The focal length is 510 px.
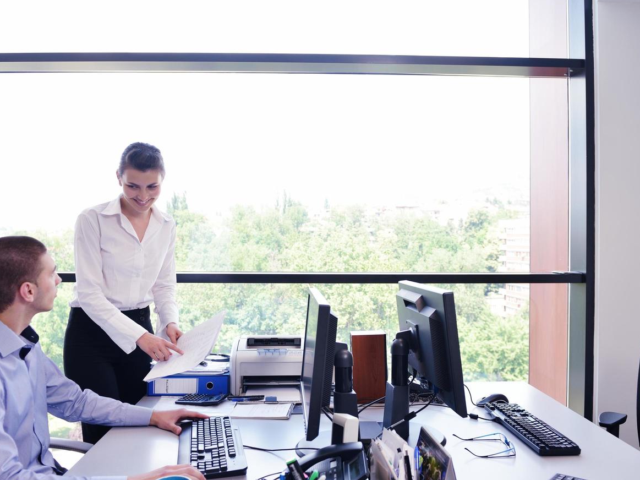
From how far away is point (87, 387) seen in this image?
2.11 meters

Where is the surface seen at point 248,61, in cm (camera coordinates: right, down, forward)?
(-38, -96, 276)

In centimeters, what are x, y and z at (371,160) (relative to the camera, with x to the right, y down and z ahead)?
(29, -46, 294)

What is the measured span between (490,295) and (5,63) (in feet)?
9.82

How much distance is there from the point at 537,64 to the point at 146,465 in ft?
9.02

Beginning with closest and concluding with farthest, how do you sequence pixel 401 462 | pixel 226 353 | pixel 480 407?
pixel 401 462
pixel 480 407
pixel 226 353

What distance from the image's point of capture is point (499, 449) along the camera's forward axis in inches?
61.5

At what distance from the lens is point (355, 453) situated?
1.17 meters

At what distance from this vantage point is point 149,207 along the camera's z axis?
2188 millimetres

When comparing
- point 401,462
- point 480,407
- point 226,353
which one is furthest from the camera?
point 226,353

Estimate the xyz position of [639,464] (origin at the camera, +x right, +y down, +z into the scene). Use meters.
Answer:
(0.92, 0.65, 1.47)

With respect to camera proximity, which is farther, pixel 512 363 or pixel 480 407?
pixel 512 363

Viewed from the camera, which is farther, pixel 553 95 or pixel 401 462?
pixel 553 95

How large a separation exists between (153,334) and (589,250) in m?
2.33

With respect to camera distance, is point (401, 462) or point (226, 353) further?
point (226, 353)

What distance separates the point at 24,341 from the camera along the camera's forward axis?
4.85 ft

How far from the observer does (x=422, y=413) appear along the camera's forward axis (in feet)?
6.22

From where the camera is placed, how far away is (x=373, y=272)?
2878mm

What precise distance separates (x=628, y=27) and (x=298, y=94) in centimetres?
186

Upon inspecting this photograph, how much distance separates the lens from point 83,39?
293 centimetres

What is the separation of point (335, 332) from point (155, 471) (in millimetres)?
550

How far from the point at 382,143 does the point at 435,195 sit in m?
0.42

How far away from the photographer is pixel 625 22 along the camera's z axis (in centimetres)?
281
